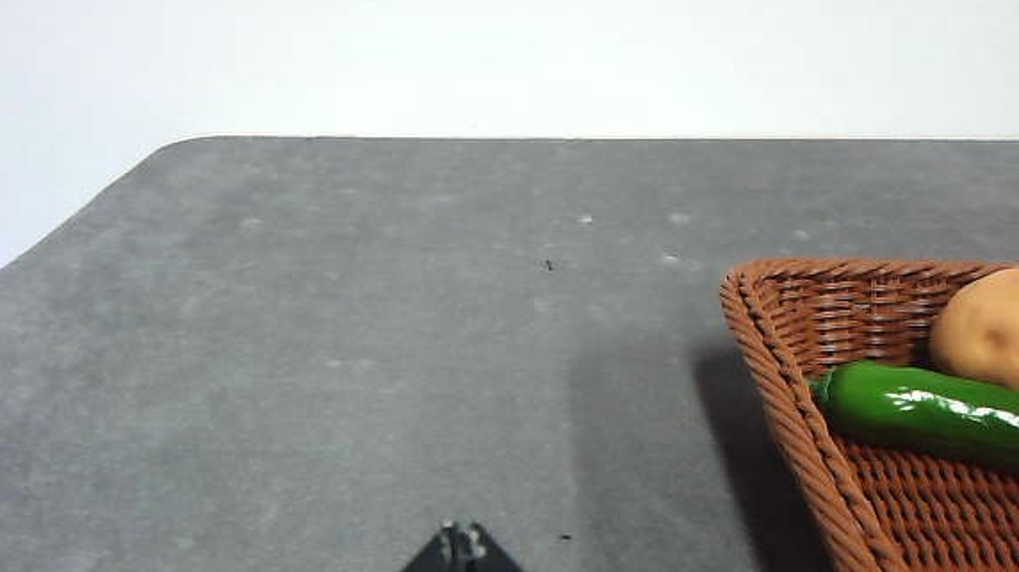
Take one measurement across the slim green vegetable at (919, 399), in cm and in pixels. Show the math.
Actual size ≈ 3.1 cm
Edge pixels: (910, 447), (925, 370)
Size in the image = √((925 − 910)² + (447 − 370)²) = 78 px
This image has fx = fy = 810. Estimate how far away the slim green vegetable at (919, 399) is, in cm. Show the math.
Depth = focal length × actual size / size in the image = 810 × 3.1 / 78 = 32.2 cm
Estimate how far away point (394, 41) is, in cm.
70.3
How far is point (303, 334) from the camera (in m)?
0.437
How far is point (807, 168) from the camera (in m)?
0.659
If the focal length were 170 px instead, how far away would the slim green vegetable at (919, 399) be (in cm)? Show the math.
Depth = focal length × actual size / size in the image = 170 × 3.1 / 78 = 6.8 cm
